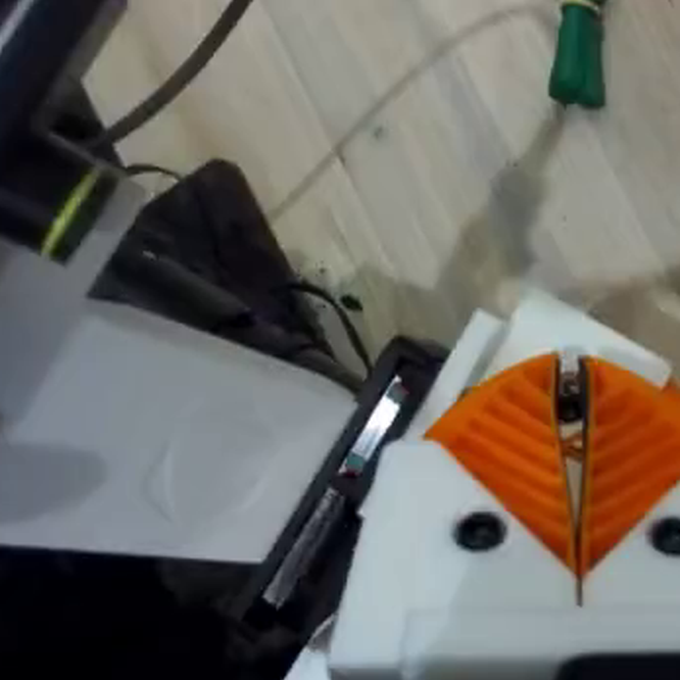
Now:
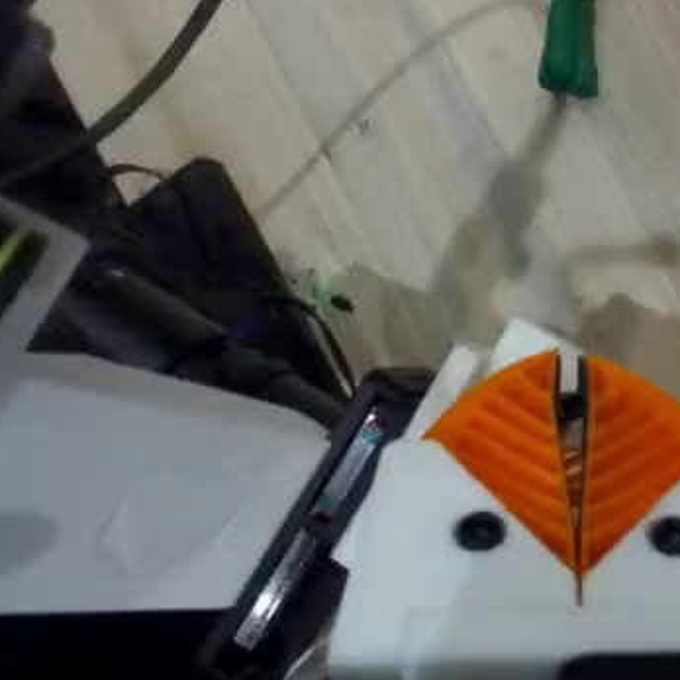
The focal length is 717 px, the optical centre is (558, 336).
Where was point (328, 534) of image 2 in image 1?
[355, 492]
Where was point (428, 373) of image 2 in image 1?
[447, 352]
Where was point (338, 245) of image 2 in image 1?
[348, 247]
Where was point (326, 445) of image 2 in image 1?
[353, 407]
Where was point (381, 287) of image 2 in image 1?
[389, 286]
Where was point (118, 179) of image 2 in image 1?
[135, 178]
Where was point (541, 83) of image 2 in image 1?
[551, 93]
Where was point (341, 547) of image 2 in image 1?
[365, 513]
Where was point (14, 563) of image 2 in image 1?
[67, 507]
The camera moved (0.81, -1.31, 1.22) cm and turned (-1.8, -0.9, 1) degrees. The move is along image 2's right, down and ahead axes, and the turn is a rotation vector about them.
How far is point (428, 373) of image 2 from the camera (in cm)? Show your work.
In image 1: (447, 352)
Lens distortion: small
With the camera's turn undone = (447, 352) rotated by (1.8, 0.9, -1) degrees = (459, 331)
Disparity in y = 331 - 373 = -42 px
Pixels from centre = 331 - 336 = -5 px
Depth = (focal length * move down - pixels from centre * move ahead) / disparity = (717 * (-1.31) - (-5) * 1.22) / (-42) = (-939.27 - (-6.1)) / (-42) = -933.17 / (-42) = 22.2 cm
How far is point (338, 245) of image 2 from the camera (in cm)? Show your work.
In image 1: (348, 247)
Lens distortion: small
With the camera's turn undone = (348, 247) rotated by (1.8, 0.9, -1) degrees = (358, 228)
Disparity in x = 358 - 338 = 20 px
Pixels from centre = 358 - 558 = -200 px
Depth = (focal length * move right - pixels from centre * move ahead) / disparity = (717 * 0.81 - (-200) * 1.22) / 20 = (580.77 - (-244)) / 20 = 824.77 / 20 = 41.2 cm
